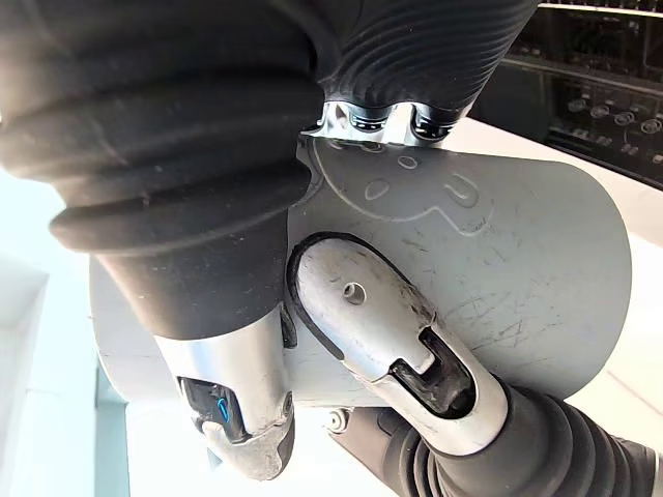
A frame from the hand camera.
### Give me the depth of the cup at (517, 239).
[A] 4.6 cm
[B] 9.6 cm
B

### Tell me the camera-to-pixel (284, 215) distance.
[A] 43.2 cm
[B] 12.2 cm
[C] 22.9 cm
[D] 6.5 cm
D

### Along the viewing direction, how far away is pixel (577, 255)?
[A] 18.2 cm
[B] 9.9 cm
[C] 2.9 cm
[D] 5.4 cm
B

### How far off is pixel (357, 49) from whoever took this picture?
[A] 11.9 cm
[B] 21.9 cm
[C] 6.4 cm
C

